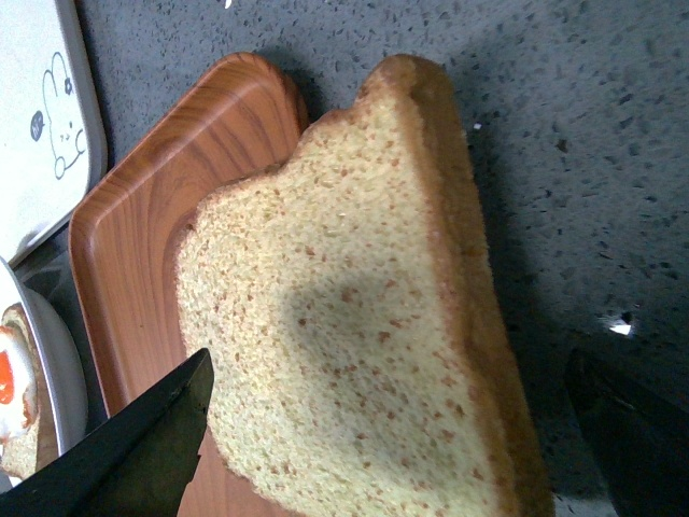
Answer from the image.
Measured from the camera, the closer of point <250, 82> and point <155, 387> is point <155, 387>.
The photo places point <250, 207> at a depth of 124 mm.
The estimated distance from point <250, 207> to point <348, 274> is 42 mm.
